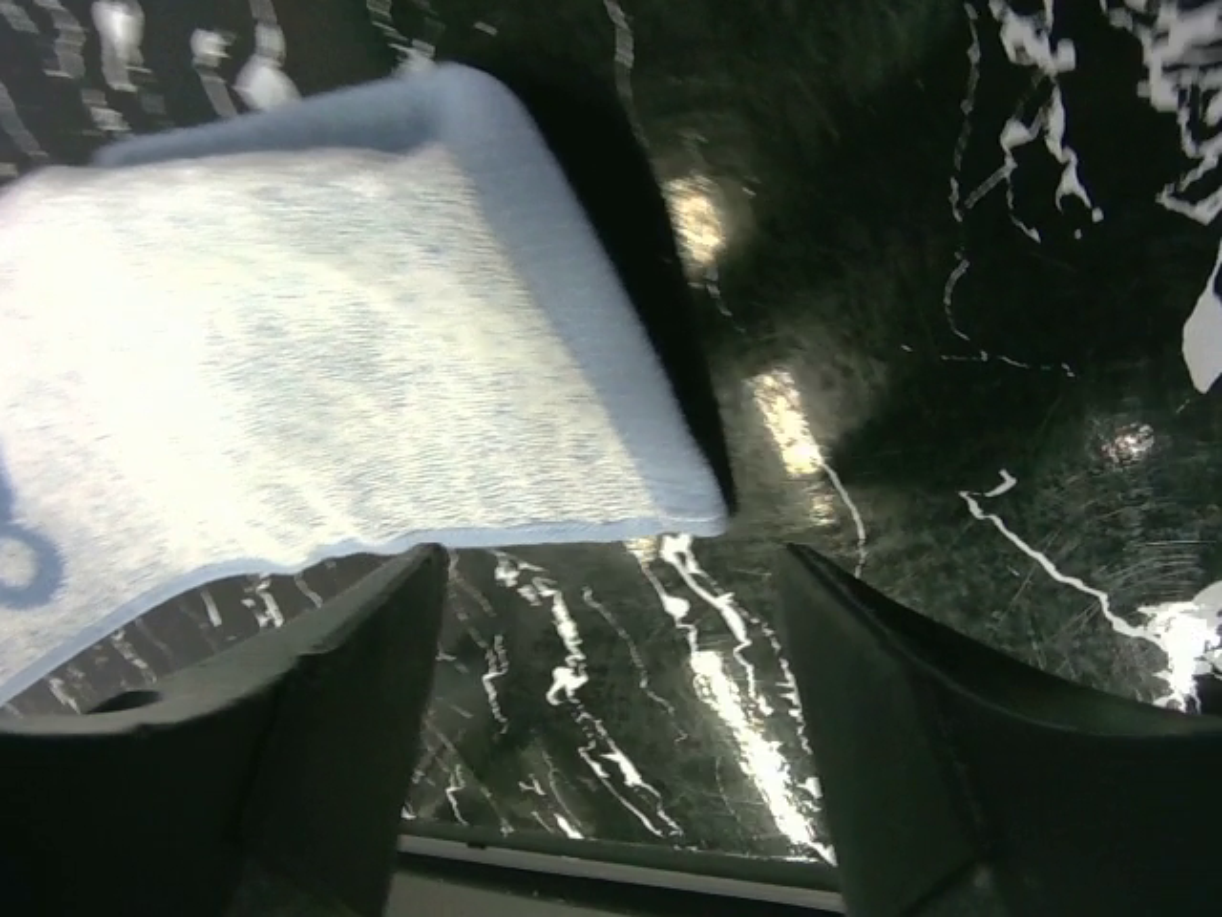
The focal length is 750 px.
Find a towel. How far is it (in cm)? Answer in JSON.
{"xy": [337, 335], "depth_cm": 17.9}
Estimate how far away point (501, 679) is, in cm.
25.1
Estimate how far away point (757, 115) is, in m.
0.129
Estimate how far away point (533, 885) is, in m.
0.320
